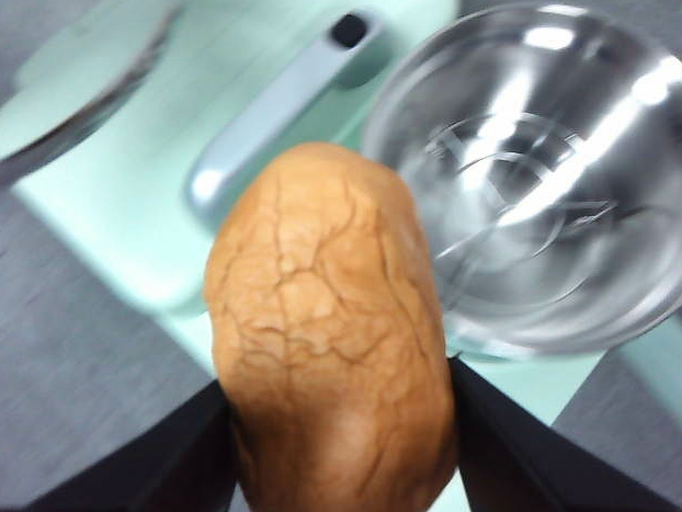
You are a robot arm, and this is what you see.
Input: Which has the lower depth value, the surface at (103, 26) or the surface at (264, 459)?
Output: the surface at (264, 459)
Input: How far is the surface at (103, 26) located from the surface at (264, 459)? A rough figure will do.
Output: roughly 297 mm
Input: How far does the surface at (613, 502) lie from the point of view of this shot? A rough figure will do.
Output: roughly 67 mm
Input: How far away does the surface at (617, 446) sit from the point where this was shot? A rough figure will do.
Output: roughly 314 mm
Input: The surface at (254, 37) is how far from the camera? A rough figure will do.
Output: roughly 285 mm
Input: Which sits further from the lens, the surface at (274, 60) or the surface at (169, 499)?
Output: the surface at (274, 60)
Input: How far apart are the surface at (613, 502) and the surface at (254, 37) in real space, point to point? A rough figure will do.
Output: roughly 284 mm
